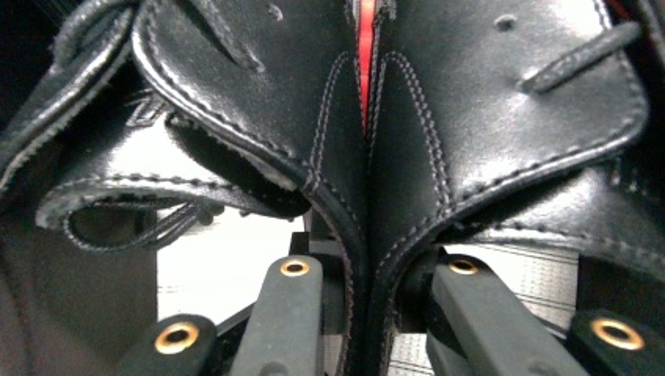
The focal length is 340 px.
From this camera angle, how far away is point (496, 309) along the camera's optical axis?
0.061 meters

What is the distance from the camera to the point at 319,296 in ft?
0.212

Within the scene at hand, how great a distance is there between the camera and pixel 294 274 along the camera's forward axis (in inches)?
2.81

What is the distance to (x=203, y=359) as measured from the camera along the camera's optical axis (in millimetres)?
52

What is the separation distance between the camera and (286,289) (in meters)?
0.066

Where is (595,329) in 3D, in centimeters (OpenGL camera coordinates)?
(4.5, -2.4, -5.8)

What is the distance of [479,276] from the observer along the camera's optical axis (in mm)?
71

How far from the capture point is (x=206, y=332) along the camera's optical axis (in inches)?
2.28

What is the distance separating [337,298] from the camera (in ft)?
0.265

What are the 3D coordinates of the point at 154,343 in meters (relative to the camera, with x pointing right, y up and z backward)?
(-0.029, -0.026, -0.055)

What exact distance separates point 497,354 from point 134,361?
0.056 m

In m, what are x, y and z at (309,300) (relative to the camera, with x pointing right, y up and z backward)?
(-0.004, -0.021, -0.063)

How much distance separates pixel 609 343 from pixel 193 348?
0.220 ft

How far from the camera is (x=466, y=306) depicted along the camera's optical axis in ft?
0.204
